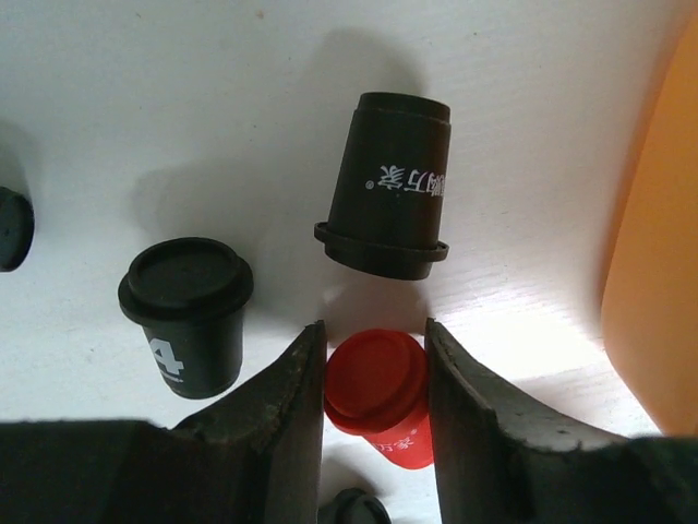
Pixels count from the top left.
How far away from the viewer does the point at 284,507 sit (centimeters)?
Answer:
7.5 centimeters
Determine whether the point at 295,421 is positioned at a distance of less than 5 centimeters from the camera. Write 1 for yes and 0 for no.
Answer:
0
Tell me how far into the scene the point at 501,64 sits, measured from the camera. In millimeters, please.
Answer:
112 millimeters
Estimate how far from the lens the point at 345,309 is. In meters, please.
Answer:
0.143 meters
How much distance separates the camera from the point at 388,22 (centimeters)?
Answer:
10.9 centimeters
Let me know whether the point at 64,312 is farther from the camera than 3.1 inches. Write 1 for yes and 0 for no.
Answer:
1
